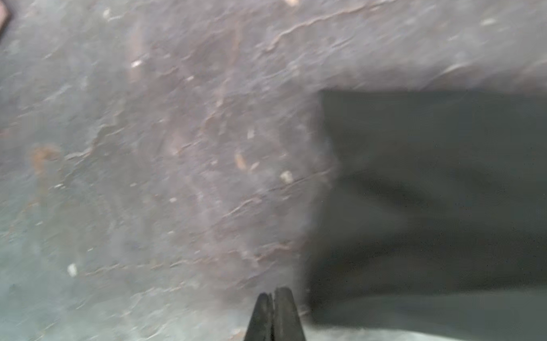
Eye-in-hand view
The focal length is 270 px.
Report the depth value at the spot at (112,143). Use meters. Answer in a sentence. The spot at (112,143) sits about 0.131 metres away.
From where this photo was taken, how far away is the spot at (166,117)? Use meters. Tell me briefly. About 0.123 metres from the camera.
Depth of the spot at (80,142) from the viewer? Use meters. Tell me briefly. Around 0.135 metres.
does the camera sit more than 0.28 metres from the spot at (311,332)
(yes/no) no
